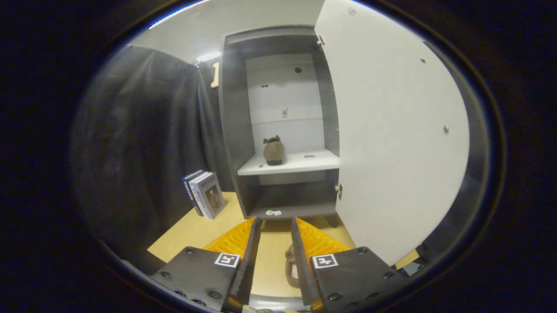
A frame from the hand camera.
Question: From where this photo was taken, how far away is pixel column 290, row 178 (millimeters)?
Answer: about 771 millimeters

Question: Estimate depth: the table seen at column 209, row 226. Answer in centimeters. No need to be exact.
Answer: about 58 centimeters

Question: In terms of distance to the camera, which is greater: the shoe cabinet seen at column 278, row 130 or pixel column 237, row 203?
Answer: pixel column 237, row 203

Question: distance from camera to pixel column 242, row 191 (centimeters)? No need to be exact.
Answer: about 48 centimeters

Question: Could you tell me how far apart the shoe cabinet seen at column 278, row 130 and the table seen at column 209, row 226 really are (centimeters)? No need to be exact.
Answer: about 65 centimeters

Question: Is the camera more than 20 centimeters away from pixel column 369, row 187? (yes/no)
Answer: yes

